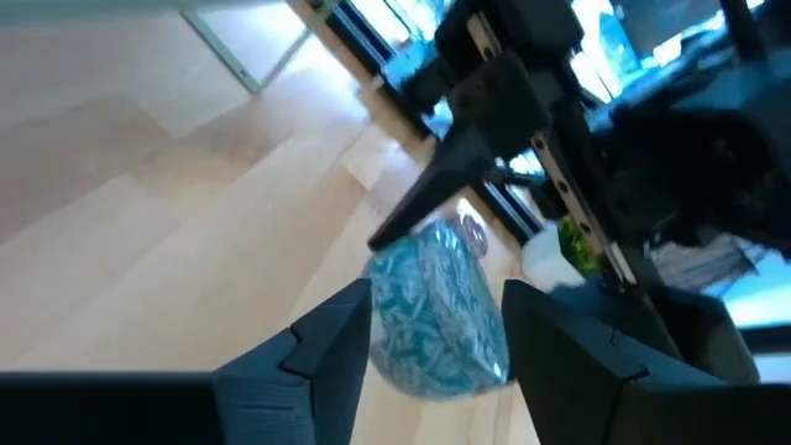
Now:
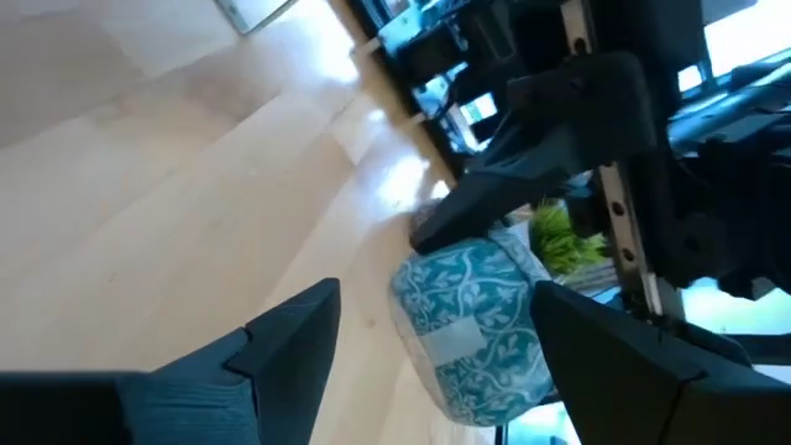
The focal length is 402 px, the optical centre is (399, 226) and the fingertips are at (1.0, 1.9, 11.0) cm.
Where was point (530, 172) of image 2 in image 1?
[457, 165]
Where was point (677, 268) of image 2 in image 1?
[627, 231]
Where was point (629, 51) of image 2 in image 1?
[510, 49]
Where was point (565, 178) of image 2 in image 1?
[491, 166]
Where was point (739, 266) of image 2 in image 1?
[675, 215]
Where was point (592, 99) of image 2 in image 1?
[495, 95]
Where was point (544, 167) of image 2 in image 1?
[467, 159]
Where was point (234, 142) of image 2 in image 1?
[250, 182]
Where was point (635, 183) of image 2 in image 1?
[569, 159]
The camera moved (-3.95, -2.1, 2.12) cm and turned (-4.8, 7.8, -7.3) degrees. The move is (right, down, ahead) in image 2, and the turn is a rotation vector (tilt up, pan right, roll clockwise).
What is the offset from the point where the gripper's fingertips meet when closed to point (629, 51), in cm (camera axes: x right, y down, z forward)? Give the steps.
In image 1: (510, 49)
Lens distortion: small
Without the rotation = (510, 49) rotated by (4.8, -7.8, 7.3) degrees = (480, 26)
Shift in x = 480 - 629 = -149 px
Pixels from centre = 480 - 399 = 81 px
Depth = (focal length * move right - pixels from centre * move ahead) / shift = (402 * (-3.95) - 81 * 2.12) / (-149) = (-1587.9 - 171.72) / (-149) = -1759.62 / (-149) = 11.8 cm
Right of the camera ~ 6.9 cm
Down from the camera ~ -5.2 cm
From the fingertips = (right, down, depth) - fingertips = (6.9, -5.2, 11.8) - (1.0, 1.9, 11.0) = (5.9, -7.1, 0.8) cm
Between the fingers? no
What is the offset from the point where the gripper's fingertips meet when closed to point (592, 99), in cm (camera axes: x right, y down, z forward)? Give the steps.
In image 1: (495, 95)
Lens distortion: small
Without the rotation = (495, 95) rotated by (4.8, -7.8, 7.3) degrees = (459, 71)
Shift in x = 459 - 592 = -133 px
Pixels from centre = 459 - 399 = 60 px
Depth = (focal length * move right - pixels from centre * move ahead) / shift = (402 * (-3.95) - 60 * 2.12) / (-133) = (-1587.9 - 127.2) / (-133) = -1715.1 / (-133) = 12.9 cm
Right of the camera = (x - centre x) * depth / focal length = (592 - 399) * 12.9 / 402 = 6.2 cm
Down from the camera = (y - centre y) * depth / focal length = (99 - 226) * 12.9 / 402 = -4.1 cm
From the fingertips = (right, down, depth) - fingertips = (6.2, -4.1, 12.9) - (1.0, 1.9, 11.0) = (5.2, -6.0, 1.9) cm
Between the fingers? no
